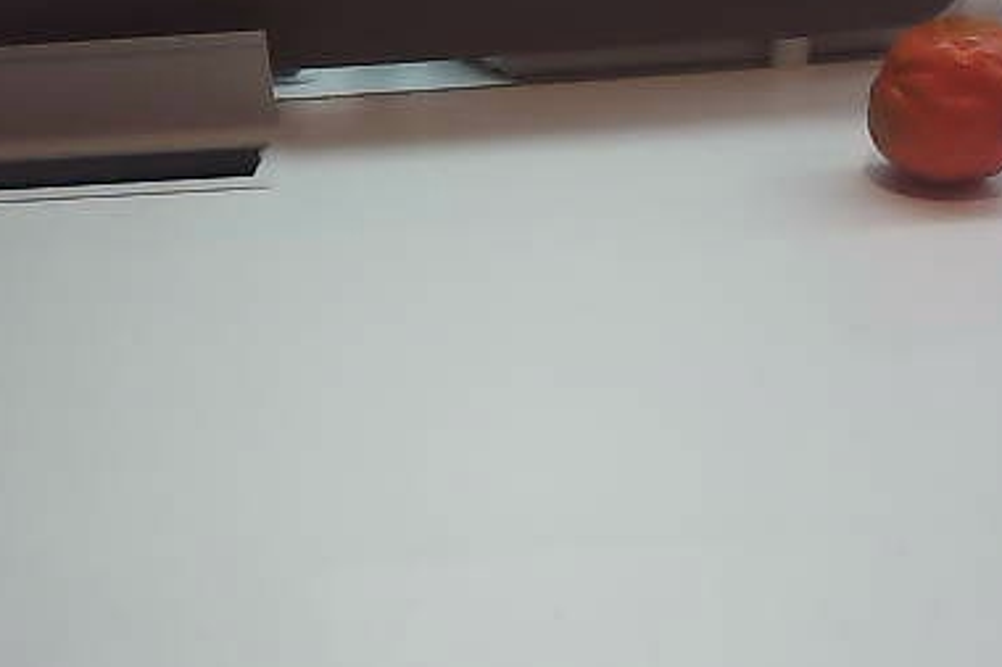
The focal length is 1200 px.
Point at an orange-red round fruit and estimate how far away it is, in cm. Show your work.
Pixel: (955, 93)
Edge pixels: (949, 182), (965, 19)
Size in the image = √((965 − 949)² + (182 − 19)²) = 164 px
Actual size ≈ 7.3 cm
Distance from the camera = focal length × actual size / size in the image = 1200 × 7.3 / 164 = 53.4 cm
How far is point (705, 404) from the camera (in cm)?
42.8
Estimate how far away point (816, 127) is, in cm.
66.8
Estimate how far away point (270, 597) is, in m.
0.352
